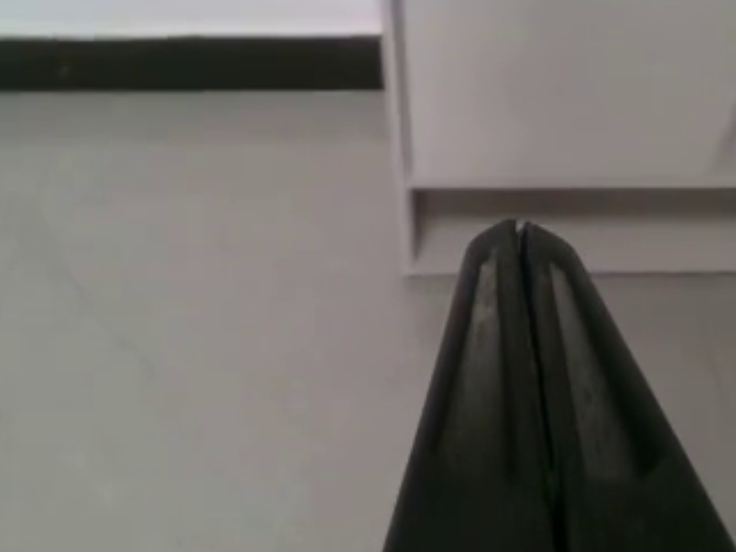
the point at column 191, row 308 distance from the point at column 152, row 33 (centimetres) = 27.1
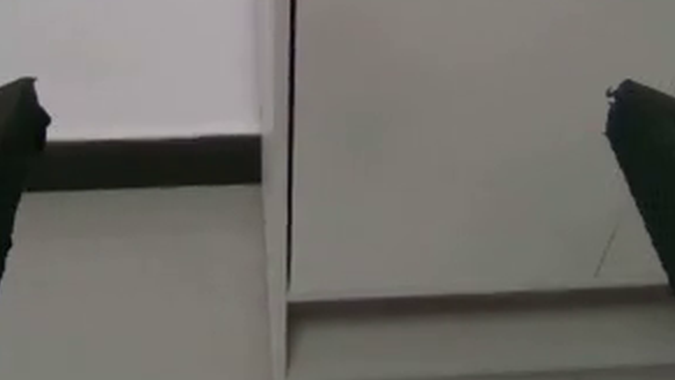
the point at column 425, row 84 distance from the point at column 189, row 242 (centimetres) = 35.8
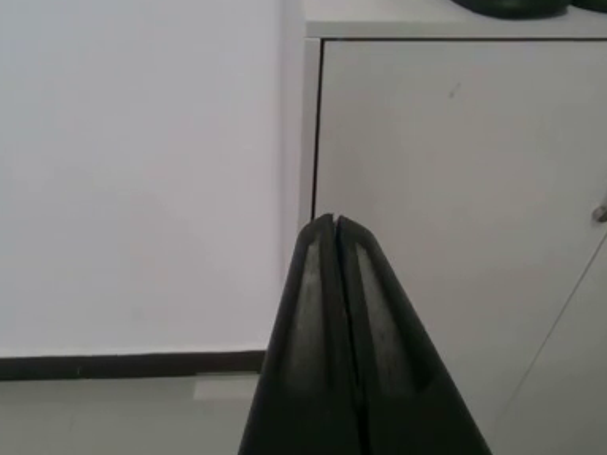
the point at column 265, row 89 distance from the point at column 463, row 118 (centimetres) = 28.9
